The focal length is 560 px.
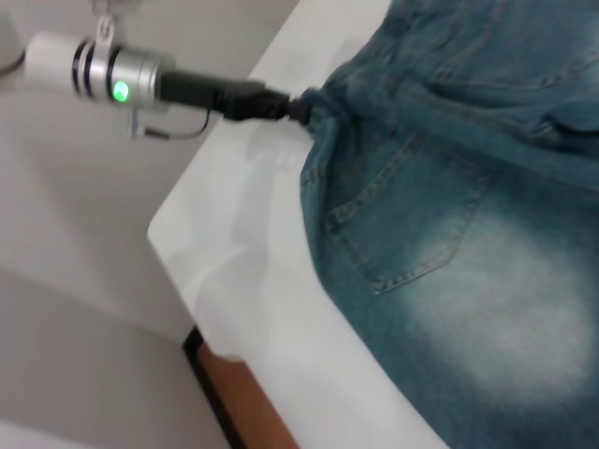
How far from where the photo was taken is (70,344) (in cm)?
151.9

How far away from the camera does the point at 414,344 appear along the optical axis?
1.249 ft

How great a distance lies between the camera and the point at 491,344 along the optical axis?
0.338m

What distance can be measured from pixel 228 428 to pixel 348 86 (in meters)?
1.293

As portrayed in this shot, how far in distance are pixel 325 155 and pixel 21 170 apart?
1254mm

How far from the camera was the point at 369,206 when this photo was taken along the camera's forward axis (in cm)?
48.8

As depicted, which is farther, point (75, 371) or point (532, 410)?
point (75, 371)

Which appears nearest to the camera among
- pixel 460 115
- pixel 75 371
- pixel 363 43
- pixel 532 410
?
pixel 532 410

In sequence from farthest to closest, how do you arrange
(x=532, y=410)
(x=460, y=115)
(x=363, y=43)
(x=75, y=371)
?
1. (x=75, y=371)
2. (x=363, y=43)
3. (x=460, y=115)
4. (x=532, y=410)

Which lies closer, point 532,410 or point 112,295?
point 532,410

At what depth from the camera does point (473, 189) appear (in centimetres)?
40.9

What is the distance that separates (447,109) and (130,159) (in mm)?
1344

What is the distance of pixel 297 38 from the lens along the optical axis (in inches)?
31.12

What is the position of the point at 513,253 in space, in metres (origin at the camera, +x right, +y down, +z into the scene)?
(0.130, 0.018, 0.358)

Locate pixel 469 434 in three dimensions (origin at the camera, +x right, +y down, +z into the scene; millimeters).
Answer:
(92, 117, 322)

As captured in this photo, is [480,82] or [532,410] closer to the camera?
[532,410]

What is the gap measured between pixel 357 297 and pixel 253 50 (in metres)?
1.119

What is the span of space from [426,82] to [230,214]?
300mm

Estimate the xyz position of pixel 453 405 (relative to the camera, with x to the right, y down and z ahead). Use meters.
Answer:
(0.087, 0.106, 0.337)

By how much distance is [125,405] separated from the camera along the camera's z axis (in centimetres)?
141.7

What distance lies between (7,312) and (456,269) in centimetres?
139.2

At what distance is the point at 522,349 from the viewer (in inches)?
12.70

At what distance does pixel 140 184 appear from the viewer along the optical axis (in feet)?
5.569
